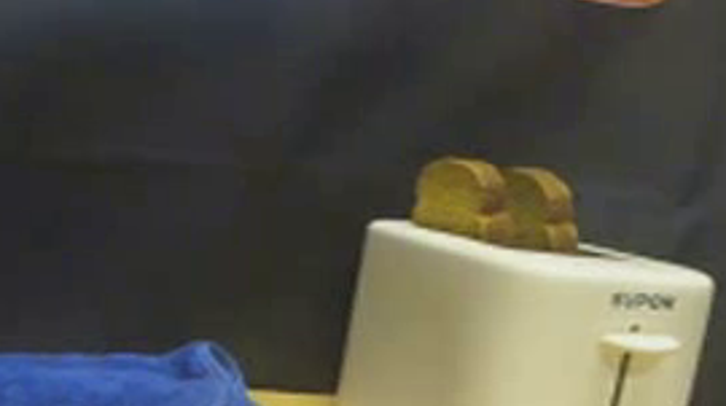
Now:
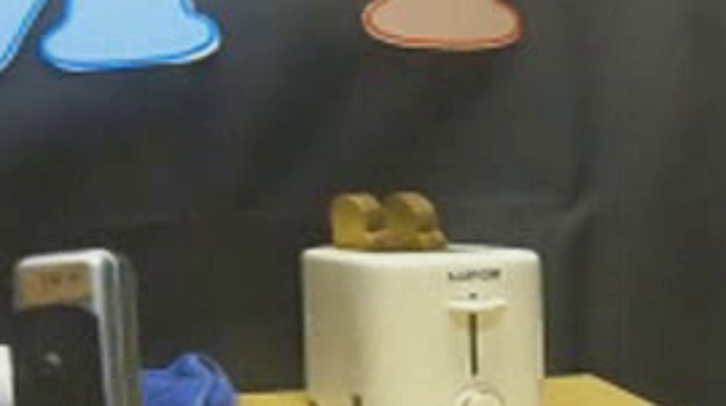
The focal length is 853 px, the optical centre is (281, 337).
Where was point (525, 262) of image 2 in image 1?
[700, 290]
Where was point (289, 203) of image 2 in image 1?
[353, 157]
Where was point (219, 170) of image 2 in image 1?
[273, 105]
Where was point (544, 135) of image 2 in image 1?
[667, 121]
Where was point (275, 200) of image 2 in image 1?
[336, 151]
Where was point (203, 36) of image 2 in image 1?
out of view
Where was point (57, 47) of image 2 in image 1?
out of view
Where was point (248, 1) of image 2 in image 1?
out of view
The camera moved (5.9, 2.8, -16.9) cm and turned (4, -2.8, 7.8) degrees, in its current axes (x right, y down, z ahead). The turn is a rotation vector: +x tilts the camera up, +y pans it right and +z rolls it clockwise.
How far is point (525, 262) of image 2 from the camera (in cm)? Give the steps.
Match in image 1: (700, 290)
Lens distortion: too large to triangulate
Estimated depth ≈ 53.7 cm
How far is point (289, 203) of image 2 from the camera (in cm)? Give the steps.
Match in image 1: (353, 157)
Lens distortion: too large to triangulate
Estimated depth ≈ 75.2 cm
